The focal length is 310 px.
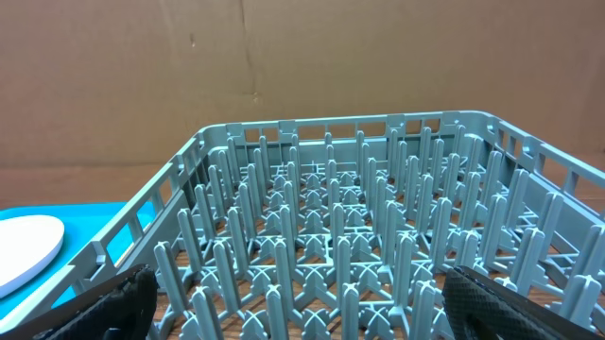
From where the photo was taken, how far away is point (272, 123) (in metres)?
0.534

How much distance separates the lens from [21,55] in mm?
594

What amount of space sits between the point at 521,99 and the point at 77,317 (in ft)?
2.254

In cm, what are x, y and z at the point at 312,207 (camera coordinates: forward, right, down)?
(44.1, 1.8, 5.5)

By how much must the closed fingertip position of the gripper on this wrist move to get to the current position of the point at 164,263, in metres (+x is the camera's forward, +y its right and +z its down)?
(0.168, -0.117, 0.047)

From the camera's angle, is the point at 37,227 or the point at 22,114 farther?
the point at 22,114

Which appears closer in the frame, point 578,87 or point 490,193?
point 490,193

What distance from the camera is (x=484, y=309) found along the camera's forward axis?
0.247ft

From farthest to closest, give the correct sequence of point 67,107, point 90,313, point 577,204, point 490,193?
1. point 67,107
2. point 490,193
3. point 577,204
4. point 90,313

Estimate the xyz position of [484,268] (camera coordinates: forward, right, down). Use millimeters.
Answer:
(304, 184, 100)

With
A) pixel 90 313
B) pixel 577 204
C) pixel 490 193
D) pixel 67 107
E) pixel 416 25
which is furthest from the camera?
pixel 67 107

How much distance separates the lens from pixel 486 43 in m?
0.524

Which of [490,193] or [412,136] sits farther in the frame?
[412,136]

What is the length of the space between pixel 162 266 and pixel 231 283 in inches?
2.40

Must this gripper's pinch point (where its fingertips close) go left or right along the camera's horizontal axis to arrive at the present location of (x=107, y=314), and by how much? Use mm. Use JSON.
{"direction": "left", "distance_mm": 45}

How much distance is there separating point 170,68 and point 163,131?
0.134 m

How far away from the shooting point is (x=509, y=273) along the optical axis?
310mm

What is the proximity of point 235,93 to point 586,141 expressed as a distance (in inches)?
26.49

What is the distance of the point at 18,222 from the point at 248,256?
37.0 centimetres

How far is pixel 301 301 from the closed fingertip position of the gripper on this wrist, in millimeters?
222

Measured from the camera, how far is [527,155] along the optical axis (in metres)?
0.405

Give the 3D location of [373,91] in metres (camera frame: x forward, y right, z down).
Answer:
(0.571, 0.138, -0.145)

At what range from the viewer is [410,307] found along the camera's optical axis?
27.9 centimetres

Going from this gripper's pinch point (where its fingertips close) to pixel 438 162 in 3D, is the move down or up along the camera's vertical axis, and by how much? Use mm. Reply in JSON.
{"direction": "up", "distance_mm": 44}

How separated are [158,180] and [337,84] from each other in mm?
360

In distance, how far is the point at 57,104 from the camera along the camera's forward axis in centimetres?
63.2

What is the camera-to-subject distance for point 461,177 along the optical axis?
0.508 m
